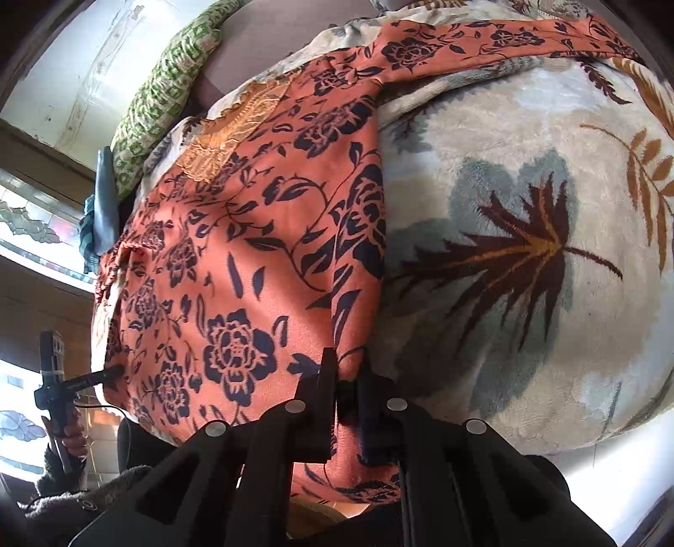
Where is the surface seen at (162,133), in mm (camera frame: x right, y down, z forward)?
(-486, -419, 482)

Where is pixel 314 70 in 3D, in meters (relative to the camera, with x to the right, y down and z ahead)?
(-0.040, -0.307, 0.269)

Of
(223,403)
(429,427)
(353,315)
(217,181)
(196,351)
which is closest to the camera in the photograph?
(429,427)

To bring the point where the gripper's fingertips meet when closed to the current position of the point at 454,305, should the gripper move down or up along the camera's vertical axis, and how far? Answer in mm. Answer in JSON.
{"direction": "up", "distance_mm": 28}

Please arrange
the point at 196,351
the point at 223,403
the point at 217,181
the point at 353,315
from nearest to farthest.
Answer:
the point at 353,315
the point at 223,403
the point at 196,351
the point at 217,181

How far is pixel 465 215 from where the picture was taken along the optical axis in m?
0.131

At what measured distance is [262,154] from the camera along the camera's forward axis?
0.244 m

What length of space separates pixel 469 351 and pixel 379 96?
0.242 meters

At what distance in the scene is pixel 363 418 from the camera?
0.077m

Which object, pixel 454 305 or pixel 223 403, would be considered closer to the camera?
pixel 454 305

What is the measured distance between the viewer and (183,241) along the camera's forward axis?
0.864 ft

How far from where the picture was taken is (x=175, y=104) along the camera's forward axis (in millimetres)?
436

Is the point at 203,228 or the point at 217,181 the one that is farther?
the point at 217,181

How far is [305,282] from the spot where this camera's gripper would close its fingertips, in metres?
0.055

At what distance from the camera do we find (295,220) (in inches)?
7.22

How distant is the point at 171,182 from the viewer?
0.383 meters

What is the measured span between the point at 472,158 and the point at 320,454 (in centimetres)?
17.8

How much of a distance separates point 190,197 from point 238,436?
1.059 ft

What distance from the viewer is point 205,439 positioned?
61 mm

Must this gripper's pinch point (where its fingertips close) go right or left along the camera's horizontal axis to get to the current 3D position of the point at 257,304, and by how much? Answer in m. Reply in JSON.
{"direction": "left", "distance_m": 0.059}

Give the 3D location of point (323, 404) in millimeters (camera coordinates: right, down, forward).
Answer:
(-6, 39, 81)

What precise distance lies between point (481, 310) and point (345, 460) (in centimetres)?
9.8

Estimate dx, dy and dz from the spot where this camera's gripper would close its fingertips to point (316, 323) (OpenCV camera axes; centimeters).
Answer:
(-1.5, -1.7, 1.5)

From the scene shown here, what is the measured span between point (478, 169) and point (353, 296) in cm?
11.3

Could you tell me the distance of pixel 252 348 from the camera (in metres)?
0.168

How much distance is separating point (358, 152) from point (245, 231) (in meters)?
0.109

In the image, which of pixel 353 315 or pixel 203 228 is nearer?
pixel 353 315
